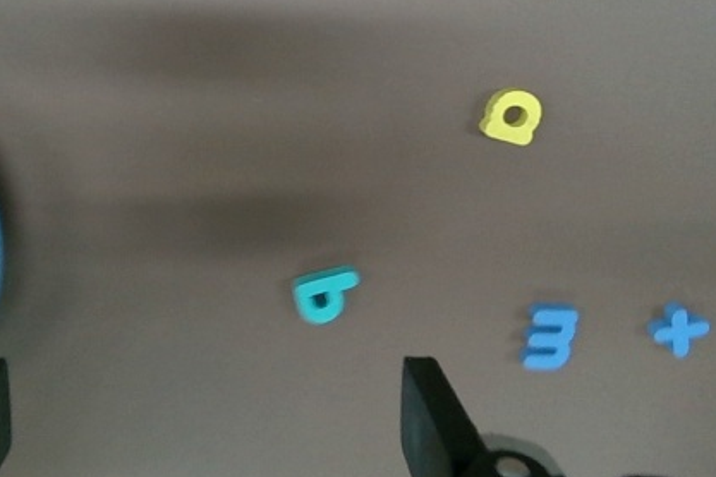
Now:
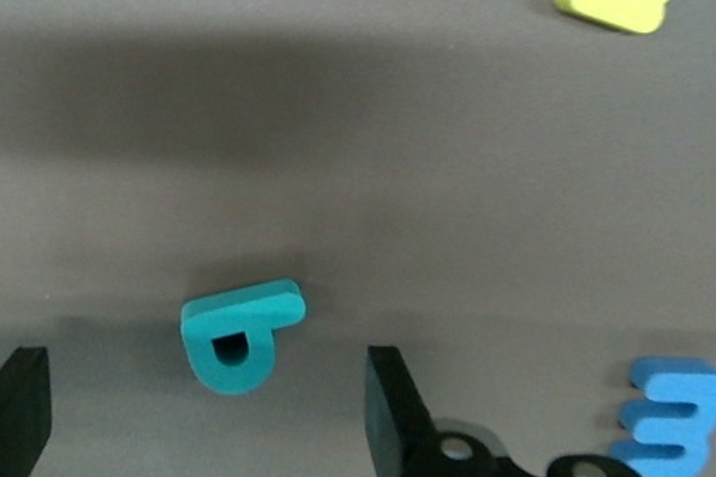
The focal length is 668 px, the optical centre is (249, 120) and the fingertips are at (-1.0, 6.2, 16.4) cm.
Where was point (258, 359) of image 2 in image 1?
[334, 305]
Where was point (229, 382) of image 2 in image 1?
[319, 316]
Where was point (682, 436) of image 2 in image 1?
[555, 343]
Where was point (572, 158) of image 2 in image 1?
[492, 204]
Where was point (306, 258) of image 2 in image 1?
[357, 253]
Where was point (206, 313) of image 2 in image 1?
[307, 283]
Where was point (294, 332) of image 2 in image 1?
[352, 290]
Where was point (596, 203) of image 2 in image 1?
[505, 225]
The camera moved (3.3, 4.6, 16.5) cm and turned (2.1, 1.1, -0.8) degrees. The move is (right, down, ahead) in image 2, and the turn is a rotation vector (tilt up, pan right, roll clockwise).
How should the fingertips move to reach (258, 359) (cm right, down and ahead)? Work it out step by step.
Same point in image 1: (334, 305)
Lens distortion: small
Without the rotation = (334, 305) rotated by (-2.1, -1.1, 0.8) degrees = (319, 332)
Parallax in x = 319 - 258 = 61 px
Pixels from centre = 319 - 249 = 70 px
Depth = (focal length × move right - pixels from centre × move ahead) / parallax = (668 × 3.3 - 70 × 16.5) / 61 = (2204.4 - 1155) / 61 = 1049.4 / 61 = 17.2 cm
Right of the camera = (x - centre x) × depth / focal length = (258 - 249) × 17.2 / 668 = 0.2 cm
Down from the camera = (y - centre y) × depth / focal length = (359 - 120) × 17.2 / 668 = 6.2 cm
From the fingertips = (right, down, depth) - fingertips = (0.2, 6.2, 17.2) - (-1.0, 6.2, 16.4) = (1.2, 0.0, 0.8) cm
Between the fingers? maybe
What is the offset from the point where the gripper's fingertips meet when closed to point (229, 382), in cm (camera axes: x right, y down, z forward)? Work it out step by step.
Same point in image 1: (319, 316)
Lens distortion: small
Without the rotation = (319, 316) rotated by (-2.1, -1.1, 0.8) degrees = (304, 343)
Parallax in x = 304 - 229 = 75 px
Pixels from centre = 304 - 249 = 55 px
Depth = (focal length × move right - pixels from centre × move ahead) / parallax = (668 × 3.3 - 55 × 16.5) / 75 = (2204.4 - 907.5) / 75 = 1296.9 / 75 = 17.3 cm
Right of the camera = (x - centre x) × depth / focal length = (229 - 249) × 17.3 / 668 = -0.5 cm
Down from the camera = (y - centre y) × depth / focal length = (382 - 120) × 17.3 / 668 = 6.8 cm
From the fingertips = (right, down, depth) - fingertips = (-0.5, 6.8, 17.3) - (-1.0, 6.2, 16.4) = (0.5, 0.6, 0.9) cm
Between the fingers? maybe
